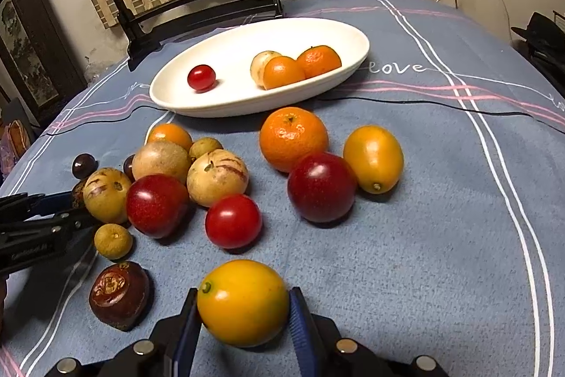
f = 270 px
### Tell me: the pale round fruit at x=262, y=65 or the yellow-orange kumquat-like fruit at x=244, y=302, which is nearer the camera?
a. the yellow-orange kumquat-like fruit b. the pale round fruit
a. the yellow-orange kumquat-like fruit

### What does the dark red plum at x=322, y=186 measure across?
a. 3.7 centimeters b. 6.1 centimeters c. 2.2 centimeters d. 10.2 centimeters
a. 3.7 centimeters

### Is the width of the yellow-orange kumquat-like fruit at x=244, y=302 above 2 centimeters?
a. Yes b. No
a. Yes

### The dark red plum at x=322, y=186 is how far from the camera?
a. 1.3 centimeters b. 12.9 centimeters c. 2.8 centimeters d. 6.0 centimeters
b. 12.9 centimeters

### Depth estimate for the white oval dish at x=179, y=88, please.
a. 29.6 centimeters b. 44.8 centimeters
a. 29.6 centimeters

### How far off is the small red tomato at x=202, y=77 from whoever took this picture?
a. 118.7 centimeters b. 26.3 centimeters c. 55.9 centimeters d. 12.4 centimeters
b. 26.3 centimeters

